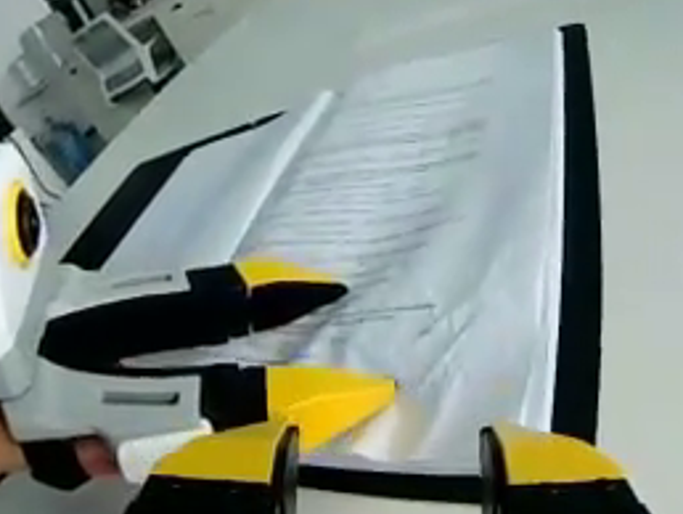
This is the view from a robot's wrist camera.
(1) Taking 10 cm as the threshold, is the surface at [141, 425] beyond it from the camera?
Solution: Yes.
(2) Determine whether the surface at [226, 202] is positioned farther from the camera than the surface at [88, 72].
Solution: No.
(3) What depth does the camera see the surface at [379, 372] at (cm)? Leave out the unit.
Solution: 20.4
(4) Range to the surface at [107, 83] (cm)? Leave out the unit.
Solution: 317.0
